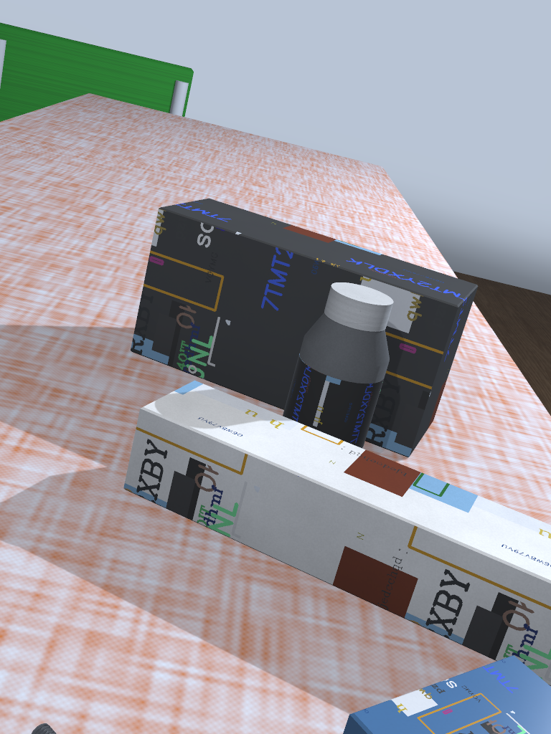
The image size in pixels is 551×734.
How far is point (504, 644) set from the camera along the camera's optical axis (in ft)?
1.087

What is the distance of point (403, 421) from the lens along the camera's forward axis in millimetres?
482

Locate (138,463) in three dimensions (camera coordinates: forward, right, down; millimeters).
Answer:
(378, -57, 40)

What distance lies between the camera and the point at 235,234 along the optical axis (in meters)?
0.490

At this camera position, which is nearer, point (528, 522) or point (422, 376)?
point (528, 522)

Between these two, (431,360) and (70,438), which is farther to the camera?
(431,360)

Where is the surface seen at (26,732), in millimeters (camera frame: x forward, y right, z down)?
(251, -69, 101)

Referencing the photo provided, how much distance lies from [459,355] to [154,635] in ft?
1.428

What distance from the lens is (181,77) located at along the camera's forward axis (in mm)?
1950

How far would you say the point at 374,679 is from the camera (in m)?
0.309

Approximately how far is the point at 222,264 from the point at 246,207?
0.538m

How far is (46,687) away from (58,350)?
10.46 inches

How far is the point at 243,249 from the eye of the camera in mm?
490

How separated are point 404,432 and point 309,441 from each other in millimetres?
117

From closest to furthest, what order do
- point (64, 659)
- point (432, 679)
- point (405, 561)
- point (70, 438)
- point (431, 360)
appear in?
point (64, 659) → point (432, 679) → point (405, 561) → point (70, 438) → point (431, 360)

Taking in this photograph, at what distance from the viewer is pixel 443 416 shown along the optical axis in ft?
1.826

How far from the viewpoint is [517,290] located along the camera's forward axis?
4.817 meters
